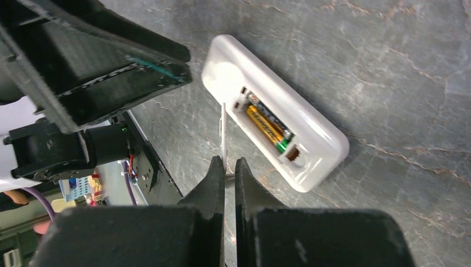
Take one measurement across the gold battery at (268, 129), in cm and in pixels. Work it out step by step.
Real size ≈ 3.5 cm
Edge pixels: (247, 107), (280, 142)
Apparent size = √((280 − 247)² + (142 − 107)²) = 48 px
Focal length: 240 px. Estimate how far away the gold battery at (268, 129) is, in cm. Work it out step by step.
Depth = focal length × real size ÷ apparent size = 240 × 3.5 ÷ 48 = 17.5 cm
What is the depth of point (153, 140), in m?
0.362
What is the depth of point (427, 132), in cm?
11.4
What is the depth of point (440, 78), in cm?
10.6
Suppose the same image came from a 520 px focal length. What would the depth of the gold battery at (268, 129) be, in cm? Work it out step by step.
Depth = focal length × real size ÷ apparent size = 520 × 3.5 ÷ 48 = 37.9 cm
